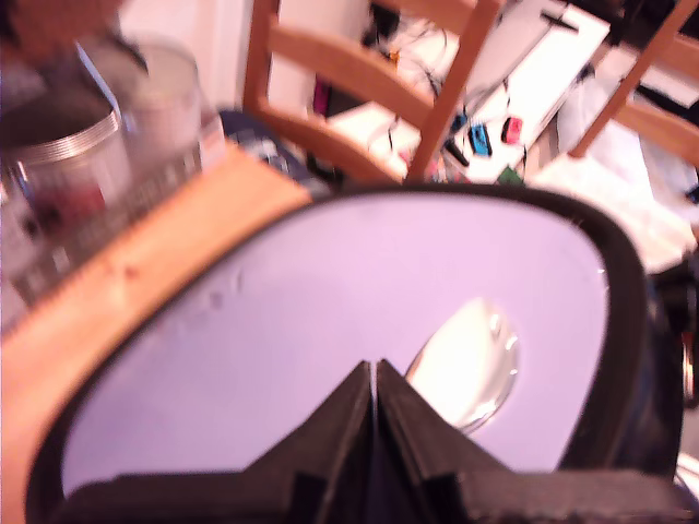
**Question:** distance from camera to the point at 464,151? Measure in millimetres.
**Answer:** 1370 mm.

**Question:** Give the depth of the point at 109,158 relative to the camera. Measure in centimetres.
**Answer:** 44.5 cm.

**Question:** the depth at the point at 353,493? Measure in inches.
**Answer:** 3.7 in.

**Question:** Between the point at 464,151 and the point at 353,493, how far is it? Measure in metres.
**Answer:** 1.357 m.

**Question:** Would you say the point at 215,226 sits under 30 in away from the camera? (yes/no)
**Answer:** Yes.

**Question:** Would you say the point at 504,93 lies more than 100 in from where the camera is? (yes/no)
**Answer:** No.

